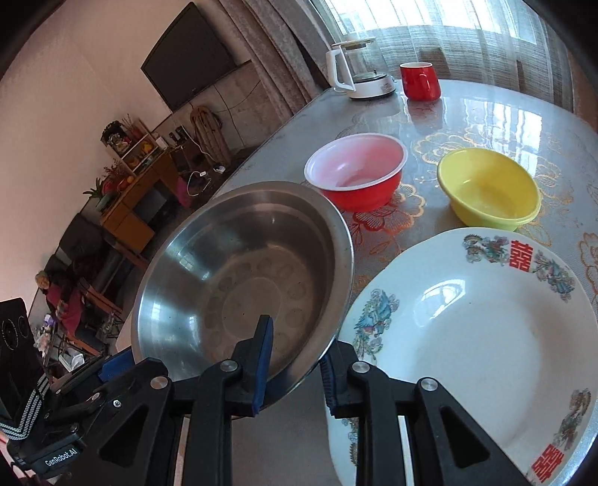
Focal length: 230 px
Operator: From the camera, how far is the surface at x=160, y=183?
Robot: 241.7 centimetres.
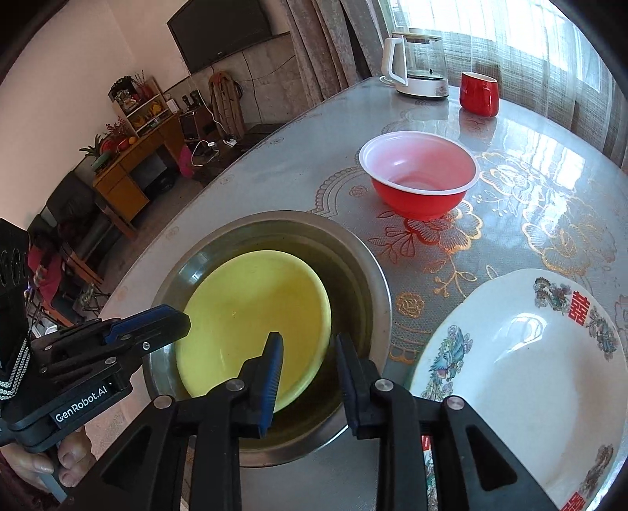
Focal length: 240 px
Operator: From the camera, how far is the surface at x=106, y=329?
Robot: 12.5 centimetres.
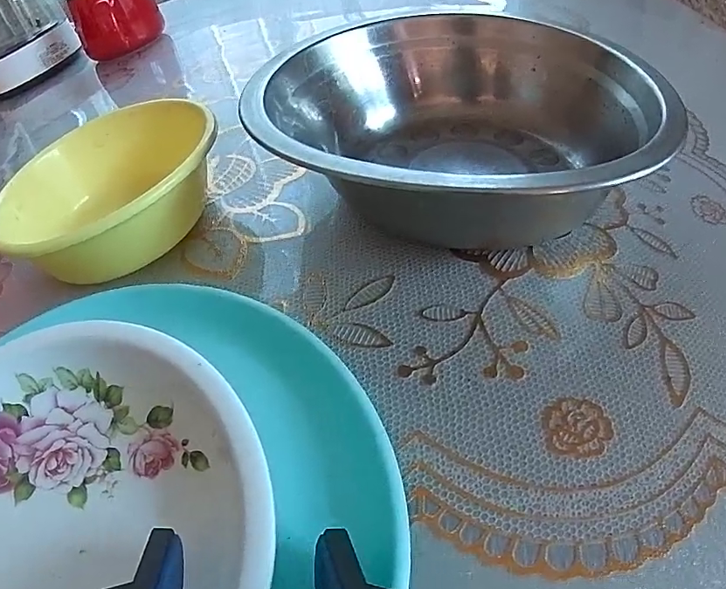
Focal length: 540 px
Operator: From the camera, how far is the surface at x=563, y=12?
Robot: 41.4 centimetres.
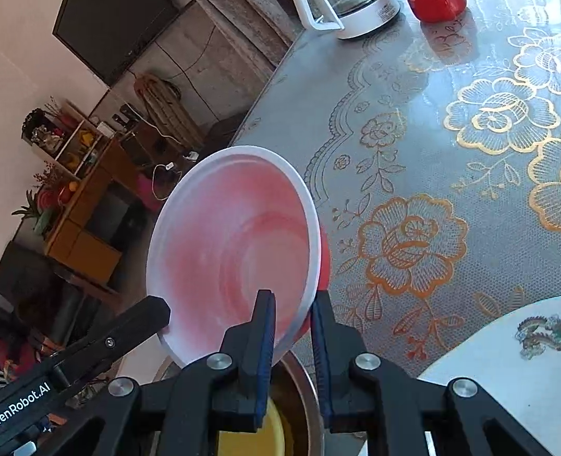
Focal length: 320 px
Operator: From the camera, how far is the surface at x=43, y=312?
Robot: 218.4 centimetres.
